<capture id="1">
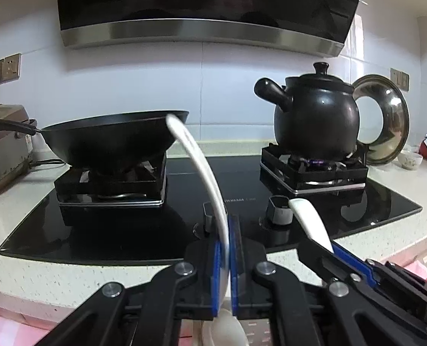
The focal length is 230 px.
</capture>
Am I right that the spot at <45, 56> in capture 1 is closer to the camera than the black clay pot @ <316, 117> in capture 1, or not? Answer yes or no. no
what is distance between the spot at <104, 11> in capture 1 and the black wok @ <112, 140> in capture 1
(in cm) 43.1 centimetres
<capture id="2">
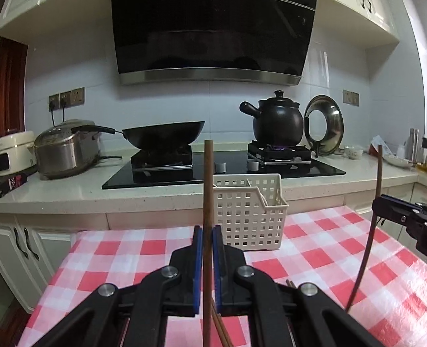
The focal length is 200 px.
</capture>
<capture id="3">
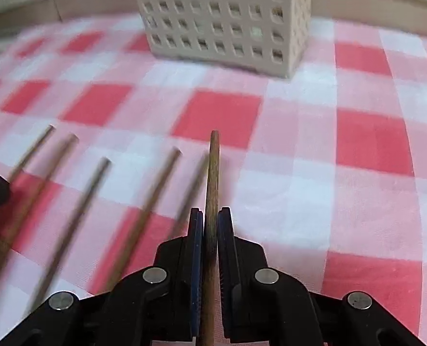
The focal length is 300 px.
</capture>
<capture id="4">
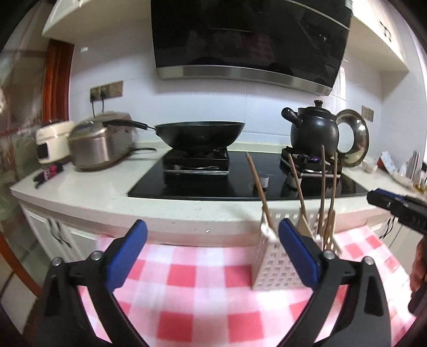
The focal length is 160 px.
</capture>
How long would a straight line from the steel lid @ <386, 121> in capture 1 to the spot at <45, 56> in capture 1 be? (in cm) 113.6 centimetres
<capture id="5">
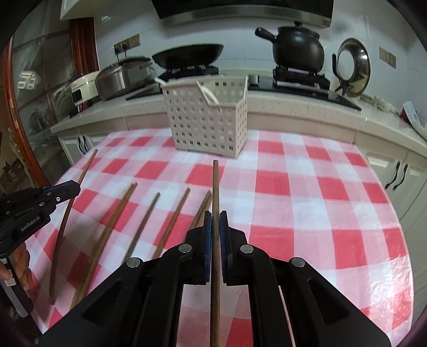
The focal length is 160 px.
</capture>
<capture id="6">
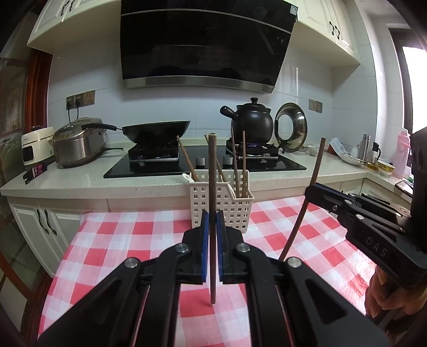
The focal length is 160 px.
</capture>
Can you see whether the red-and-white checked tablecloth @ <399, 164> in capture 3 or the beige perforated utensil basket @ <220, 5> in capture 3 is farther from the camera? the beige perforated utensil basket
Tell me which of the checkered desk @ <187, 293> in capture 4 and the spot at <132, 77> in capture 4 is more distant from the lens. the spot at <132, 77> in capture 4
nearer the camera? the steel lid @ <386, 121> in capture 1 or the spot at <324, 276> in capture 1 the spot at <324, 276> in capture 1
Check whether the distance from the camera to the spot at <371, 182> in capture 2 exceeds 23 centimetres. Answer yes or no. yes
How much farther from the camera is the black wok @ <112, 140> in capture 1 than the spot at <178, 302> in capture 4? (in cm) 10.8 centimetres
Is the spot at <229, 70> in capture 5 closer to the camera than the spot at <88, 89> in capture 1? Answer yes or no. no
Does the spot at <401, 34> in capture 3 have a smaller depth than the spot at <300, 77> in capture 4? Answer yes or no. yes
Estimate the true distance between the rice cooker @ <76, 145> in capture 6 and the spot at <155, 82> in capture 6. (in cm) 53.0 centimetres
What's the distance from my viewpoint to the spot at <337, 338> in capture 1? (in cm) 5.0 centimetres
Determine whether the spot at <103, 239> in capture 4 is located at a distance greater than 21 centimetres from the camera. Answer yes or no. yes
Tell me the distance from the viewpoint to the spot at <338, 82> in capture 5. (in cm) 63.2 centimetres
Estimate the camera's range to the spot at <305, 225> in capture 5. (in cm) 18.5 centimetres
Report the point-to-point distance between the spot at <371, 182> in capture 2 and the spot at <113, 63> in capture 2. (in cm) 127.0 centimetres
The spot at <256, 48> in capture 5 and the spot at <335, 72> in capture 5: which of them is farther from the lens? the spot at <256, 48> in capture 5
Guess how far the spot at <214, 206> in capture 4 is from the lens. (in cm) 35.5 centimetres
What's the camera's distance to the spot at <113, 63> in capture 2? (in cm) 86.5 centimetres
